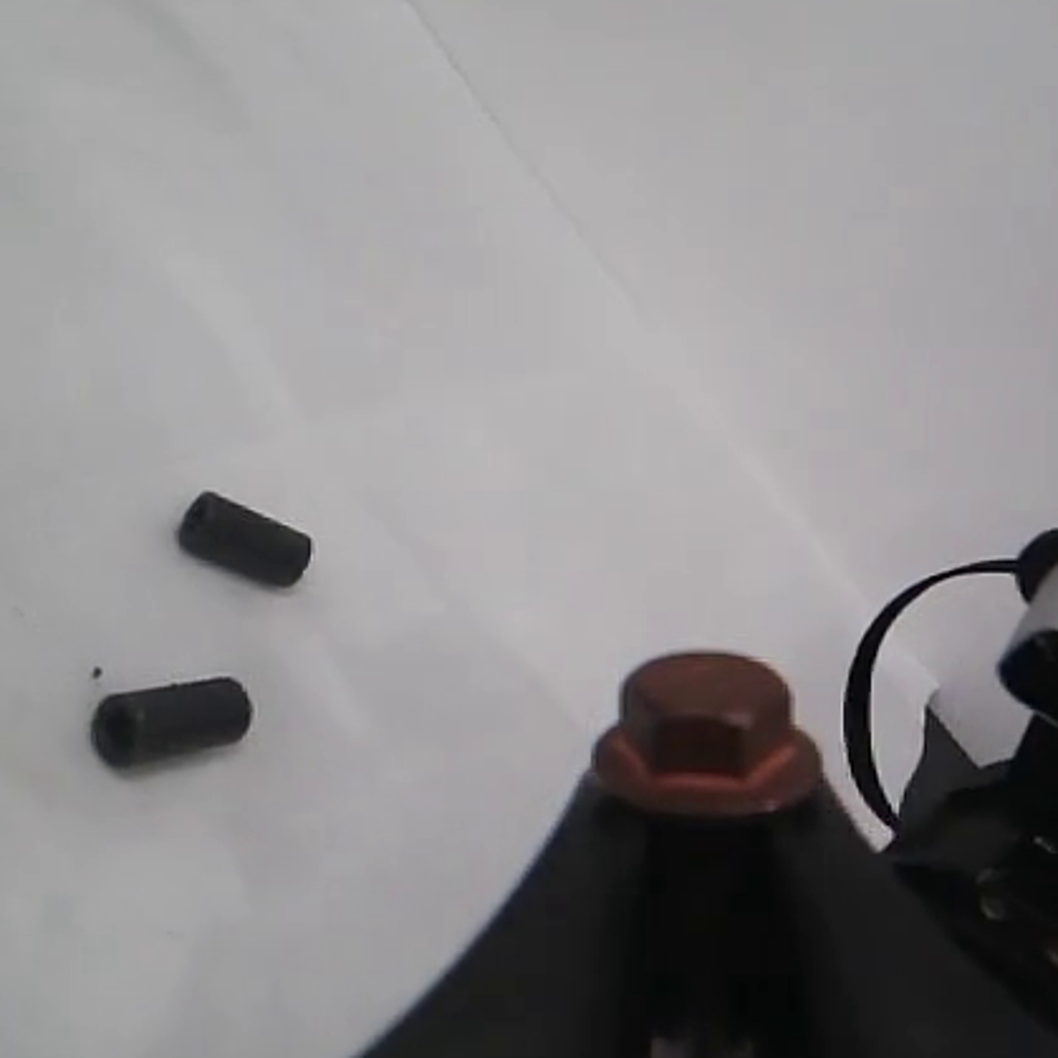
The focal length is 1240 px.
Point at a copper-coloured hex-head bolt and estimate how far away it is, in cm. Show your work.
Position in the image: (705, 741)
Edge pixels: (607, 734), (801, 734)
Span in pixels = 801 - 607 = 194 px
Real span ≈ 1.7 cm
Distance from the camera = focal length × real span / span in pixels = 1240 × 1.7 / 194 = 10.9 cm
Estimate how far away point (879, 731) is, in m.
0.653
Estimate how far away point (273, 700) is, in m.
0.344
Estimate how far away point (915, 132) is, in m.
0.692
